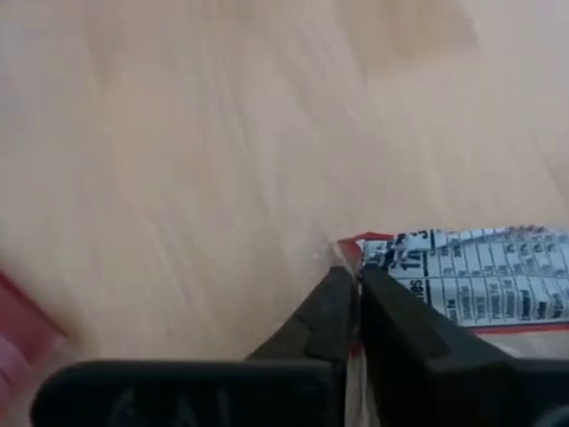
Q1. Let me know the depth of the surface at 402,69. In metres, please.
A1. 0.132

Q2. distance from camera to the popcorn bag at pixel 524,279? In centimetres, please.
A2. 10.5

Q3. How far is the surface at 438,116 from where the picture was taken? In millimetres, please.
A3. 126

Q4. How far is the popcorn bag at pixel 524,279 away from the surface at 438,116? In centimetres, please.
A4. 5.9

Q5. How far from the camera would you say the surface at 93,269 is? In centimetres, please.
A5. 11.9

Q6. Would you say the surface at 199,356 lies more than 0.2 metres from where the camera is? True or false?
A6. false

